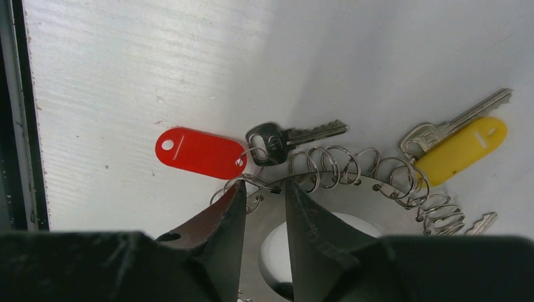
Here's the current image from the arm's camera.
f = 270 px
Operator: The bare silver key blade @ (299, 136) is where the red-tagged key @ (195, 151) has to end up. Which way does it move, left or right?
Robot: Right
Operator: The red-tagged key @ (195, 151) is where the yellow-tagged key @ (470, 145) has to end up. Which way does it move, left or right?
Robot: Left
